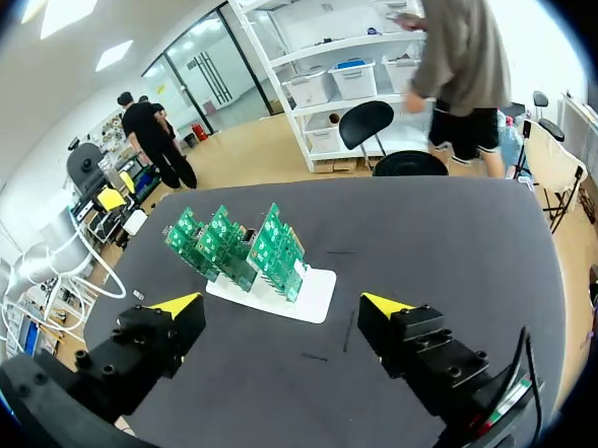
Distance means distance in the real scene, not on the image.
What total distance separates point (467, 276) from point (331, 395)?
22.8cm

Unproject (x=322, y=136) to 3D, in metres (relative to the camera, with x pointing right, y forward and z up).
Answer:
(0.177, 1.487, 0.648)

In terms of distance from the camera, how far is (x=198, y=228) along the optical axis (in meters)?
0.296

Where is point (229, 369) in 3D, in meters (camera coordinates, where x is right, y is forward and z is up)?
(-0.096, 0.244, -0.210)

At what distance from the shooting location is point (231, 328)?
0.954 ft

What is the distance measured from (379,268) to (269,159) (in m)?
2.110

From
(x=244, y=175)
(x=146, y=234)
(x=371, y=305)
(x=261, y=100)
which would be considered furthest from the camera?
(x=261, y=100)

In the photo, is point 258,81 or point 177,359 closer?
point 177,359

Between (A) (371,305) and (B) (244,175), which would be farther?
(B) (244,175)

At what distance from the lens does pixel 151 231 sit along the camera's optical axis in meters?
0.603

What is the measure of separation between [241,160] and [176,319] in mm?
2615

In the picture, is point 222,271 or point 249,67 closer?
point 222,271

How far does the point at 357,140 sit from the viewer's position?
0.752m

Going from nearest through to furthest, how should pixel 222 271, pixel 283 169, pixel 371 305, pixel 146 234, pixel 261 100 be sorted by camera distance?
1. pixel 371 305
2. pixel 222 271
3. pixel 146 234
4. pixel 283 169
5. pixel 261 100

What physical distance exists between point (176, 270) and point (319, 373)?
1.267 ft

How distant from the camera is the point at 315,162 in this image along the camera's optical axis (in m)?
1.741

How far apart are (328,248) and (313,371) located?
0.186 meters

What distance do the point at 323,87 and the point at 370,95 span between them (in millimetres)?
305

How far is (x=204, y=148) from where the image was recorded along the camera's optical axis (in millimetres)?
3485

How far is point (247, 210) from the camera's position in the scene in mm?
480

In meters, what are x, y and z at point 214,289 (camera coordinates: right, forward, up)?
(-0.149, 0.348, -0.117)

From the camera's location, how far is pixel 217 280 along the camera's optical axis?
35.7 centimetres

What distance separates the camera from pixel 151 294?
0.404 meters
